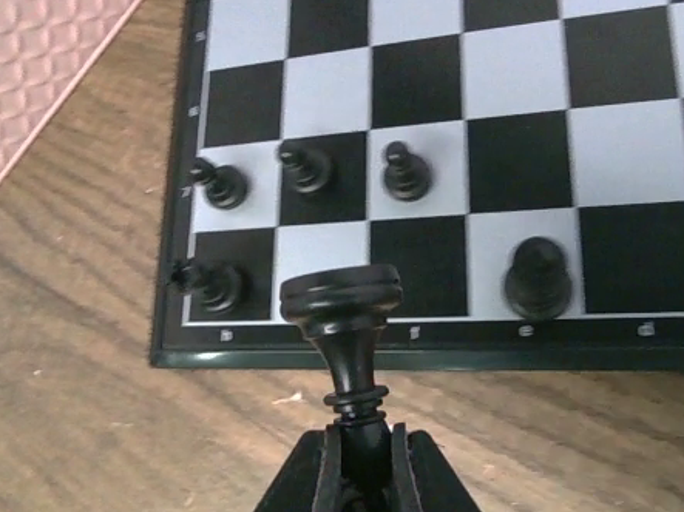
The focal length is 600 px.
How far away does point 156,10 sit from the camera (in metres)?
0.263

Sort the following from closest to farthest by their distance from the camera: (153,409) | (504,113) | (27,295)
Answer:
(504,113)
(153,409)
(27,295)

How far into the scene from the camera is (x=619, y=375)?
0.580ft

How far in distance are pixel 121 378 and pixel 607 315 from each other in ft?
0.560

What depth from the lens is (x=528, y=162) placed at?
0.598 feet

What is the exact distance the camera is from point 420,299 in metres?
0.183

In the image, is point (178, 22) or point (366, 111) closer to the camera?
point (366, 111)

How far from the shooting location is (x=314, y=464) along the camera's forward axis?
77mm

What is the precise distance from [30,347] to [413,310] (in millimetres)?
159

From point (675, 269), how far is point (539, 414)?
2.26 inches

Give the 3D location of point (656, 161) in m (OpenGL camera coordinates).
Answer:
(0.091, 0.027, -0.171)

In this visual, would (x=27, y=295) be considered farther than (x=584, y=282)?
Yes

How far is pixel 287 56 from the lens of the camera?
218 mm

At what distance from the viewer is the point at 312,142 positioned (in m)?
0.206

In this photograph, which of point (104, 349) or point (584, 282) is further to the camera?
point (104, 349)

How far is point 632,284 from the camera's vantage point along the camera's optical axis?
0.166 metres

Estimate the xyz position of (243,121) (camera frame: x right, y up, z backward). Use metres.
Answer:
(-0.035, 0.049, -0.217)

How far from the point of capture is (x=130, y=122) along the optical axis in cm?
25.3

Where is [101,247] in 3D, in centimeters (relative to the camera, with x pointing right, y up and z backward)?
(-9.7, 0.3, -24.3)

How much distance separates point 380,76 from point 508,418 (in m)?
0.119

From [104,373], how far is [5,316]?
5.6 cm

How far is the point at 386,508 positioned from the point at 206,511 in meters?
0.139

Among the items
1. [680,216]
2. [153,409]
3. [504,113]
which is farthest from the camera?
[153,409]
